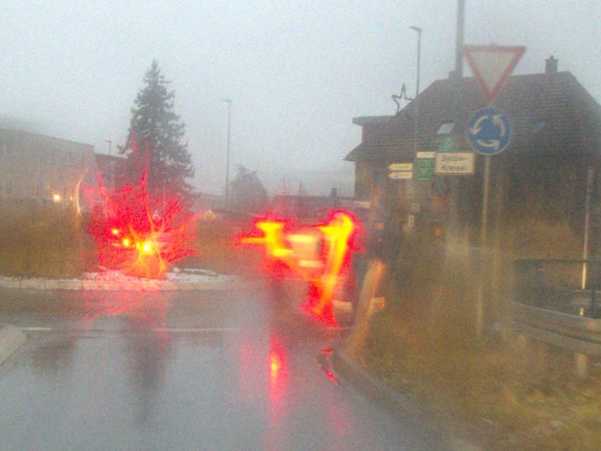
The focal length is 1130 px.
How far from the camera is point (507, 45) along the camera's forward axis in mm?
15029

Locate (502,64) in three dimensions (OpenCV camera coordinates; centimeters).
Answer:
(261, -199, 1508)

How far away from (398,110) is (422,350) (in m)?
4.25

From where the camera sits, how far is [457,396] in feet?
33.1

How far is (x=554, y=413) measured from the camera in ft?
29.5

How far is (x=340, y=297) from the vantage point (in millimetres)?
20998

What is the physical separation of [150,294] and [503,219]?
2372cm

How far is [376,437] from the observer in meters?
8.71

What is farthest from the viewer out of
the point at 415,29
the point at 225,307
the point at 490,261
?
the point at 490,261

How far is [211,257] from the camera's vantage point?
99.1 feet

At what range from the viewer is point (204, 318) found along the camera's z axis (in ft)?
99.5

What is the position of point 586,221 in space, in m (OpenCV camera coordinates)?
(9.11, -0.10, 37.44)

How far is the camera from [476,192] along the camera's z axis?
16.8m

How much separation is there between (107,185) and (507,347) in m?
63.7

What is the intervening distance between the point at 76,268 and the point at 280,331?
574cm

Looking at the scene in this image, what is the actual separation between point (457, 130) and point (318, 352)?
23.2 ft

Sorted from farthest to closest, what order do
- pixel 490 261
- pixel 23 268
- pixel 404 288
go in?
1. pixel 490 261
2. pixel 23 268
3. pixel 404 288

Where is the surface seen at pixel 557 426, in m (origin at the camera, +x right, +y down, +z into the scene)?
(1.86, 1.40, 8.52)

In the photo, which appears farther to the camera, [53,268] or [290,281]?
[53,268]

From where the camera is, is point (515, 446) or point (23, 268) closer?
point (515, 446)

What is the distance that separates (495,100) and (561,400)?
6285mm

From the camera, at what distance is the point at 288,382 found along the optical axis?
21.2 metres

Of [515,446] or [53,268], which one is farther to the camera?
[53,268]
